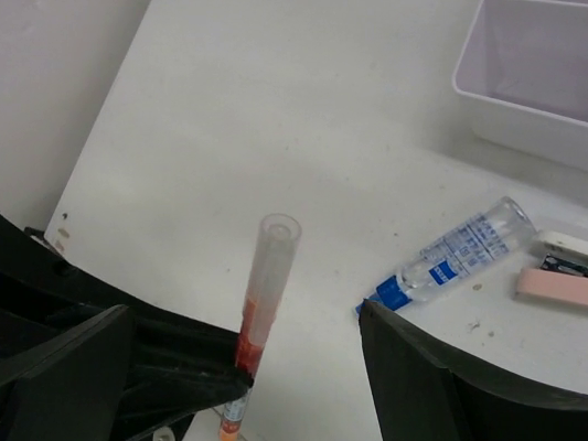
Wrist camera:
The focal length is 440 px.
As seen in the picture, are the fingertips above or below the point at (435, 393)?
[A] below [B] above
[B] above
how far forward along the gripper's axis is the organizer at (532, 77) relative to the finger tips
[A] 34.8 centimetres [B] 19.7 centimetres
[B] 19.7 centimetres
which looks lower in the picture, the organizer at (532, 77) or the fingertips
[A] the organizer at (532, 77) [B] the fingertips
[B] the fingertips
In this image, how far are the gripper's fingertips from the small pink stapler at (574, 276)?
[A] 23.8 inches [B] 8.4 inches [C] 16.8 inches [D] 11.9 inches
[B] 8.4 inches
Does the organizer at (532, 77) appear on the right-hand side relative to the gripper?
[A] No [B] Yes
[B] Yes
